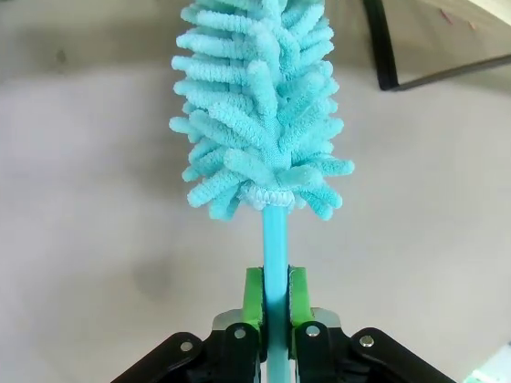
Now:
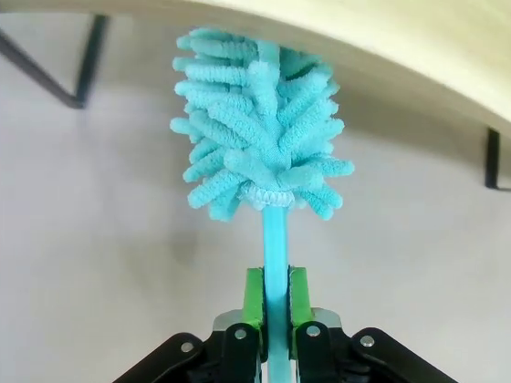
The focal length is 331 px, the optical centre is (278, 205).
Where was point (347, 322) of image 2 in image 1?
[228, 287]
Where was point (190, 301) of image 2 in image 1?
[38, 296]
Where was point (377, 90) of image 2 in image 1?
hidden
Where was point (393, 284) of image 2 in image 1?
hidden
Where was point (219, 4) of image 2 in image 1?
out of view
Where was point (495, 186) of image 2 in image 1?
[396, 88]
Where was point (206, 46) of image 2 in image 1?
moved
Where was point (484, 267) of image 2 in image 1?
[410, 186]
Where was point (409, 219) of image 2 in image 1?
hidden
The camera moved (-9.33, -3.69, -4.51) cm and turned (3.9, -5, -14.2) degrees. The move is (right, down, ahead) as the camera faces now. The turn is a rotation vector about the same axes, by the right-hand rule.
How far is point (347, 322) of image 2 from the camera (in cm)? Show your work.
Same point in image 1: (228, 287)
Lens distortion: too large to triangulate
Estimated depth ≈ 27.9 cm
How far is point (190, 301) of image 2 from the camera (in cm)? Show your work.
Same point in image 1: (38, 296)
Lens distortion: too large to triangulate
Estimated depth ≈ 23.3 cm
